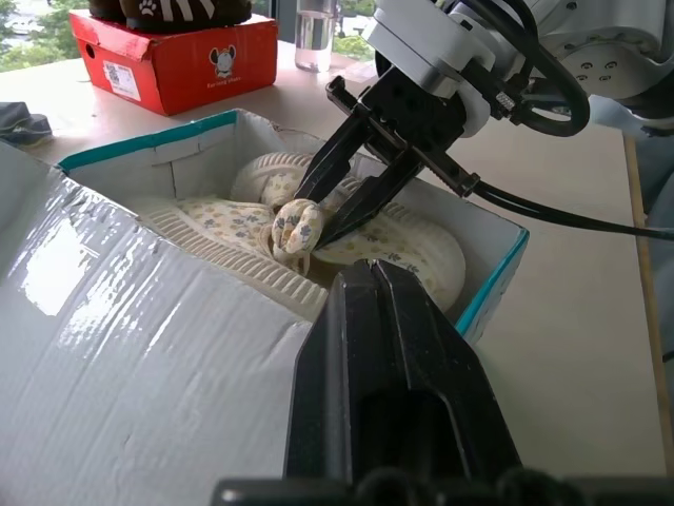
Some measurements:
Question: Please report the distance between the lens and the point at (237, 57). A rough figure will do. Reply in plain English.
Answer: Roughly 0.52 metres from the viewpoint.

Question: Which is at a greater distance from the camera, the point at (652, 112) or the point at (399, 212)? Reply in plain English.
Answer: The point at (652, 112), I'd say.

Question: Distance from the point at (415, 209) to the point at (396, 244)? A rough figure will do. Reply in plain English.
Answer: 0.03 metres or so.

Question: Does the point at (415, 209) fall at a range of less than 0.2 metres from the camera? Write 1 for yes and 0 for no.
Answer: 0

